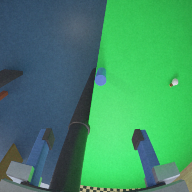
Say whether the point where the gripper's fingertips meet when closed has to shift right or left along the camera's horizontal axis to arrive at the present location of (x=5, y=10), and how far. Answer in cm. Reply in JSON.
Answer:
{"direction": "left", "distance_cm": 114.8}

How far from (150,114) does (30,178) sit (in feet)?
1.445

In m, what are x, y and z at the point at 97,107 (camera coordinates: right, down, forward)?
(0.006, 0.039, 0.422)

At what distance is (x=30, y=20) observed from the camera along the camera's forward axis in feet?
3.271

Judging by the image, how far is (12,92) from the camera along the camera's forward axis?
4.738ft

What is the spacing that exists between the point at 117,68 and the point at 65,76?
102.3 centimetres

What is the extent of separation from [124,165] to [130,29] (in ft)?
2.178

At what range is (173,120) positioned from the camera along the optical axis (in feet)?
1.404

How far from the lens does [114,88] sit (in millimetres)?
385

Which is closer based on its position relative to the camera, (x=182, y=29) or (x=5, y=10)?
(x=182, y=29)

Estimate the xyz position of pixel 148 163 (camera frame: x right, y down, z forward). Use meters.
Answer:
(0.043, 0.056, 0.080)

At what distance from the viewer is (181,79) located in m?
0.346

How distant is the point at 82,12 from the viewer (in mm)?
959

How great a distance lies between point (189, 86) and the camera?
1.158 ft

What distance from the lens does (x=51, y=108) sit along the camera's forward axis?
4.919 feet

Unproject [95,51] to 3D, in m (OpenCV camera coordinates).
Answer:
(-0.005, -0.450, 1.136)

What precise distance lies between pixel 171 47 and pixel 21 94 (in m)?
1.732

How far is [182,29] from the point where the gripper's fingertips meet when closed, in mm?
412

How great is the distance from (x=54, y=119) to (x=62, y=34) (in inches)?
44.21

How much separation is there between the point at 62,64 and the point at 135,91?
103.1 cm

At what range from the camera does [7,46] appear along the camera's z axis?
3.744ft
